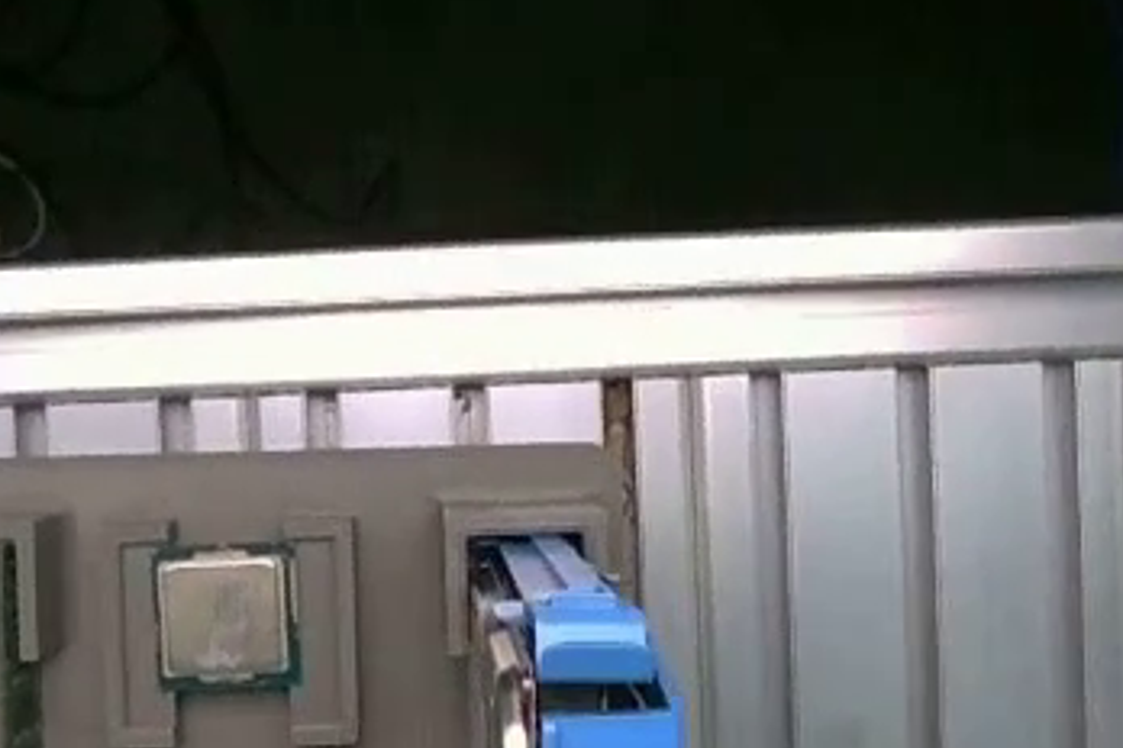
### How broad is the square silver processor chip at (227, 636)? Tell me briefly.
The span of the square silver processor chip at (227, 636) from edge to edge is 0.033m.

